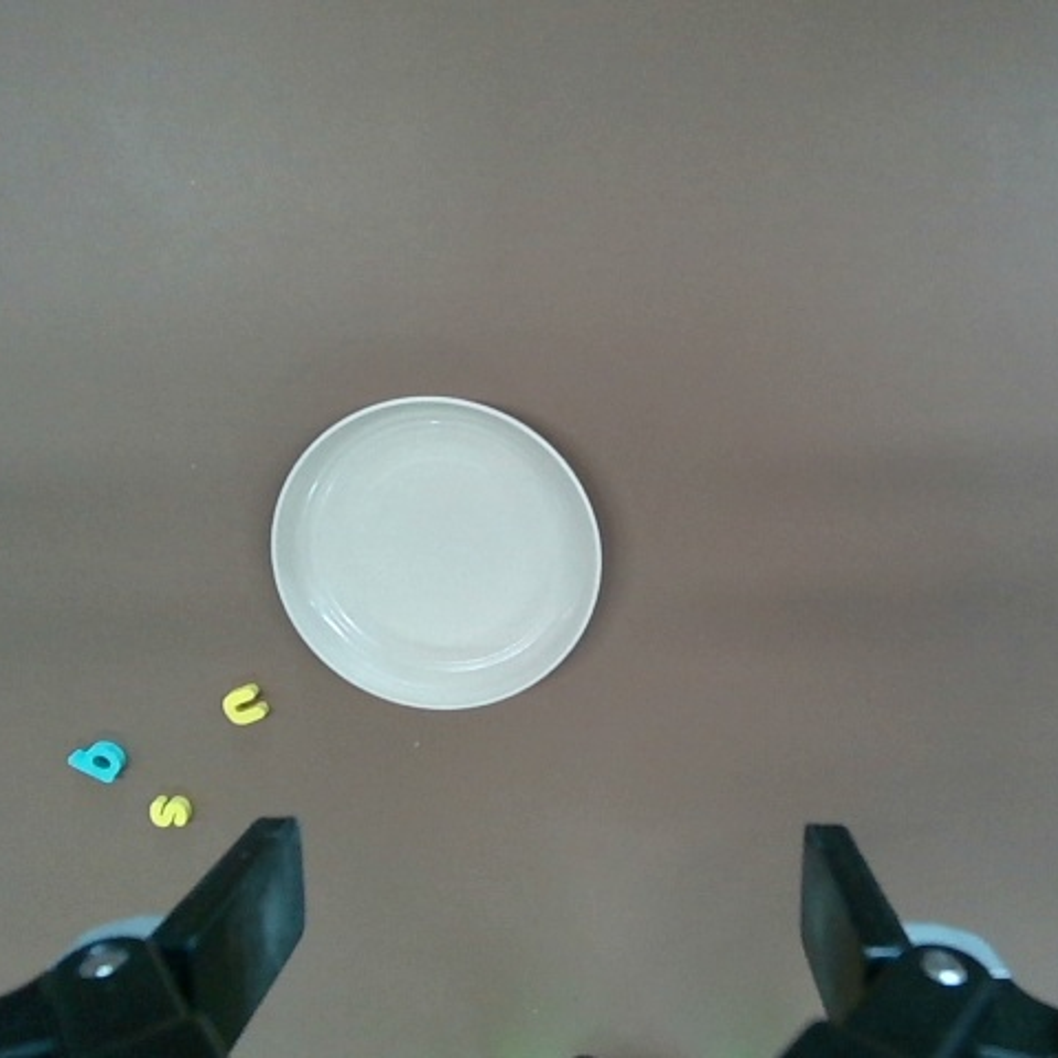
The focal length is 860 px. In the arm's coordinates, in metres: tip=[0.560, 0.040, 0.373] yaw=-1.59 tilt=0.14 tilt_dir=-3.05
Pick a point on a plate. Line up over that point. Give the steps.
Plate: pixel (437, 541)
Where the gripper would land: (581, 485)
Gap right in the picture ≈ -0.090 m
Gap up in the picture ≈ -0.038 m
Picture right, in the arm's axes = (cos(yaw), sin(yaw)) = (cos(-1.59), sin(-1.59)) = (-0.019, -1.000)
Picture up, in the arm's axes = (-sin(yaw), cos(yaw)) = (1.000, -0.019)
Move = gap right × picture right + gap up × picture up = -0.090 × (-0.019, -1.000) + (-0.038) × (1.000, -0.019) = (-0.036, 0.091) m
Goal = tip + move = (0.560, 0.040) + (-0.036, 0.091) = (0.524, 0.131) m
Distance to move = √((-0.036)² + 0.091²) = 0.098 m
Lined up before the move (within 0.02 m)? 0.098 ≥ 0.02, so no
